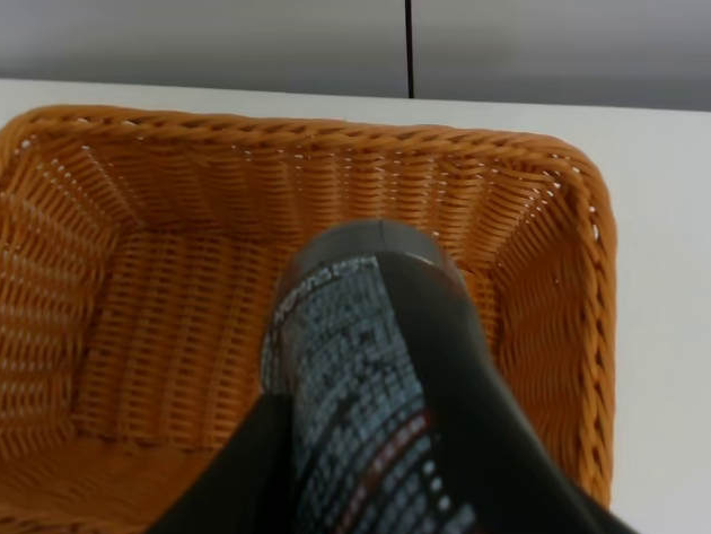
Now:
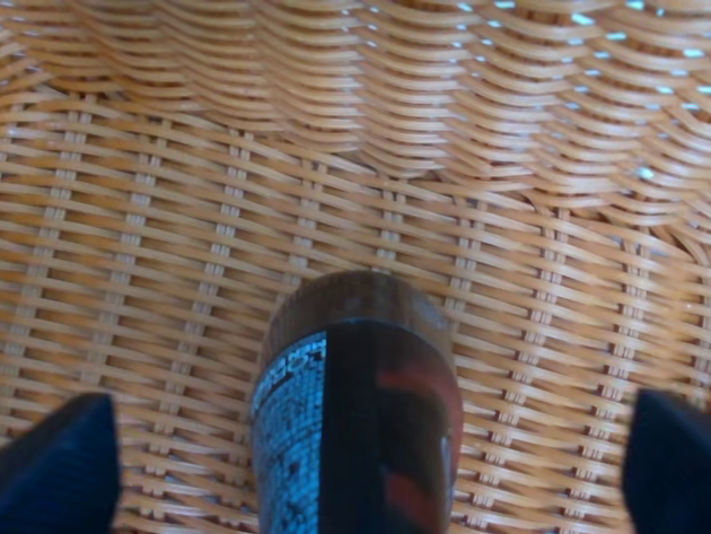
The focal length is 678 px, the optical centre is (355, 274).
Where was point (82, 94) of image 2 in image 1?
[164, 231]
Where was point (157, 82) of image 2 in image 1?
[202, 220]
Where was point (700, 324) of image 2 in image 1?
[483, 307]
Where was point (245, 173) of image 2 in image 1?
[248, 260]
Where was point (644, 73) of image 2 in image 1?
[412, 188]
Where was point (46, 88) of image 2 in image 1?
[145, 230]
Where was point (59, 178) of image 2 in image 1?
[154, 273]
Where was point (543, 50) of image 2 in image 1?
[368, 183]
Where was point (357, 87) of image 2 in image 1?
[296, 209]
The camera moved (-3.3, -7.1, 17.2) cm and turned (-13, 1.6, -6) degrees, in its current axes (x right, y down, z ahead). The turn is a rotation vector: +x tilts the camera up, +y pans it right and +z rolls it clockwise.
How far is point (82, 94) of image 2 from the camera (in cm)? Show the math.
In image 1: (164, 231)
Lens distortion: small
With the camera's turn undone = (164, 231) rotated by (13, -1.6, 6) degrees = (148, 48)
Parallax in x = 148 - 82 = 66 px
Pixels from centre = 148 - 355 = -207 px
Depth = (focal length * move right - pixels from centre * move ahead) / parallax = (678 * (-3.3) - (-207) * 17.2) / 66 = (-2237.4 - (-3560.4)) / 66 = 1323 / 66 = 20.0 cm
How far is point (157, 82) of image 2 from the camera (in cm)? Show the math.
In image 1: (202, 220)
Lens distortion: small
With the camera's turn undone = (202, 220) rotated by (13, -1.6, 6) degrees = (189, 41)
Parallax in y = 41 - 82 = -41 px
Pixels from centre = 41 - 274 = -233 px
Depth = (focal length * move down - pixels from centre * move ahead) / parallax = (678 * (-7.1) - (-233) * 17.2) / (-41) = (-4813.8 - (-4007.6)) / (-41) = -806.2 / (-41) = 19.7 cm
